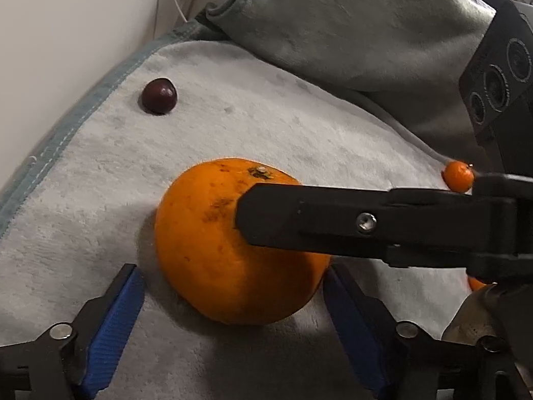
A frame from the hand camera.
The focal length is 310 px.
From the viewpoint of this photo, the dark round fruit at (159, 97) is 18.9 cm away.
From the viewpoint of this photo, the tiny orange fruit at (459, 175) is 29.3 cm away.
From the viewpoint of this photo, the large orange at (233, 280) is 9.7 cm away.
The estimated width of the dark round fruit at (159, 97) is 2.3 cm.
